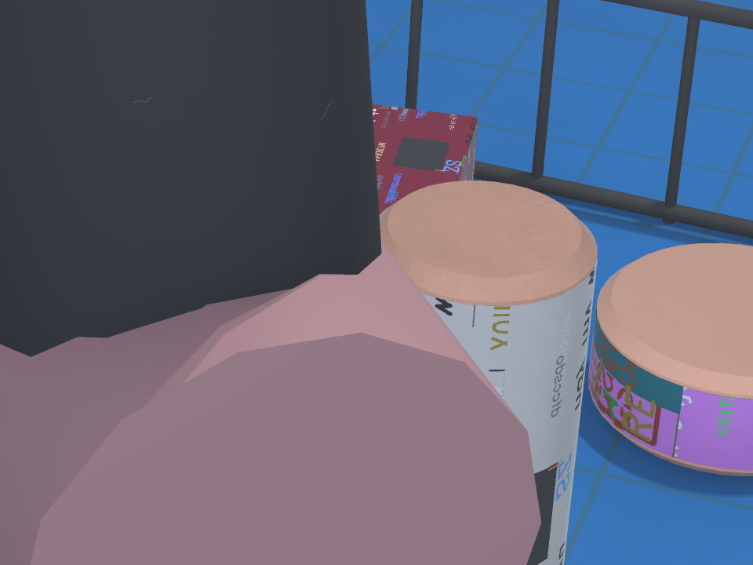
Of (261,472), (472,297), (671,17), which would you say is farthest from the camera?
(671,17)

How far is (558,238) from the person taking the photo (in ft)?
1.771

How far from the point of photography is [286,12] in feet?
1.127

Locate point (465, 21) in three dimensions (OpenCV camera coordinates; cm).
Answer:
(3.6, -10.6, 96.1)

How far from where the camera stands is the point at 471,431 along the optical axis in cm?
37.5

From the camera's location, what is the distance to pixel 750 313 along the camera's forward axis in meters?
0.707

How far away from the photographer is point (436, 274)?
52.6 cm

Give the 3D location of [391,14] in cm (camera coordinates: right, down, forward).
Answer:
(0.6, -11.0, 96.3)

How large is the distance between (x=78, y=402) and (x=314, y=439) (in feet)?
0.121

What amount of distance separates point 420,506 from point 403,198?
0.599 ft

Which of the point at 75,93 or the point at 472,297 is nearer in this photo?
the point at 75,93

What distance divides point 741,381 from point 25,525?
0.356m

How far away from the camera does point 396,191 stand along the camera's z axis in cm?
74.9

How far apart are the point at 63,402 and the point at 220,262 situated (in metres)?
0.033

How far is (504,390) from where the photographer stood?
53.5 cm

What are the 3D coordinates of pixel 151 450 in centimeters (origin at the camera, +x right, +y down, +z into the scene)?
(-3.4, 2.5, 35.3)

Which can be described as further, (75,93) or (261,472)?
(261,472)

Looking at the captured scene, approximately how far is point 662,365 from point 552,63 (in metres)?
0.163

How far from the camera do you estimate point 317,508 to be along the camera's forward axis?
1.216ft

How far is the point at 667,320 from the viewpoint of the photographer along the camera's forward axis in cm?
70.1

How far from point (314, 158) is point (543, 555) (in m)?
0.231

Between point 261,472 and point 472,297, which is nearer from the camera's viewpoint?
point 261,472

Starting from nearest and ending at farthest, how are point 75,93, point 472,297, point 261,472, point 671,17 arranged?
point 75,93 → point 261,472 → point 472,297 → point 671,17
